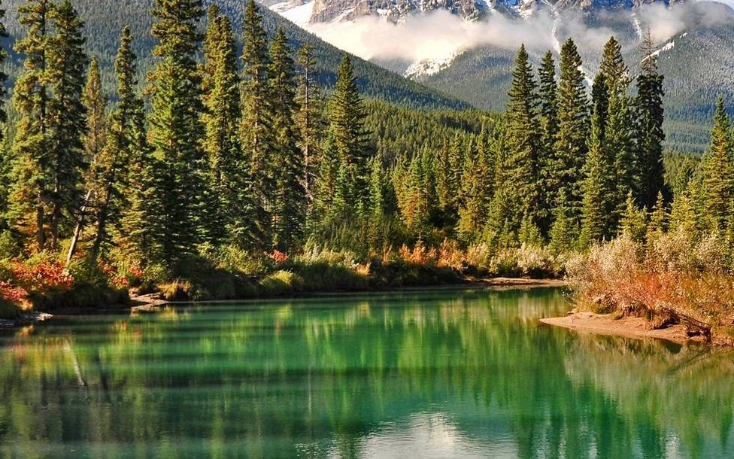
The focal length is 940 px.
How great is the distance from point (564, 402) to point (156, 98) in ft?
157

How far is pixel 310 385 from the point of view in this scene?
2823cm

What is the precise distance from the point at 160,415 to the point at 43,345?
1580cm

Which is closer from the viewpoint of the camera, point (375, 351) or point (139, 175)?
point (375, 351)

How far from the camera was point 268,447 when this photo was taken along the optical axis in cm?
1985

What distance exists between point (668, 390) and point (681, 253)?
52.4ft

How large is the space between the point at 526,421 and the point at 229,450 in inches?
293

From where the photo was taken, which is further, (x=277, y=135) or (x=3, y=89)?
(x=277, y=135)

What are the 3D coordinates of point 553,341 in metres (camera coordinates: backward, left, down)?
(-38.39, -7.71, 4.59)

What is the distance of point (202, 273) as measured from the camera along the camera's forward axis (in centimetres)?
6243

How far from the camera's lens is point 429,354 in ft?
117

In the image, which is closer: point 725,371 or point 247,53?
point 725,371

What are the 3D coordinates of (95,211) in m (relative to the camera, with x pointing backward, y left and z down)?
(-61.06, 16.99, -1.17)

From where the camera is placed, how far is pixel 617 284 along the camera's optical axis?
4222 cm

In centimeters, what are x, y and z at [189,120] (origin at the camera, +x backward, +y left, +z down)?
(-6489, 1200, -743)

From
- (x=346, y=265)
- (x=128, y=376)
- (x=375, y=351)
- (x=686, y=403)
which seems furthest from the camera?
(x=346, y=265)

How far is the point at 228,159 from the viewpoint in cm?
6887

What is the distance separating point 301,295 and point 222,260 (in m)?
6.02

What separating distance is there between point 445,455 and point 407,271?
195 feet

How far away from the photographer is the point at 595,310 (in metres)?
45.6

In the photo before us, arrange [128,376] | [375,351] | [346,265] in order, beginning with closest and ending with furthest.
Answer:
1. [128,376]
2. [375,351]
3. [346,265]

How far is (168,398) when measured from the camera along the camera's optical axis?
25557mm

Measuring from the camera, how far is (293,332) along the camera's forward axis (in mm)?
42569
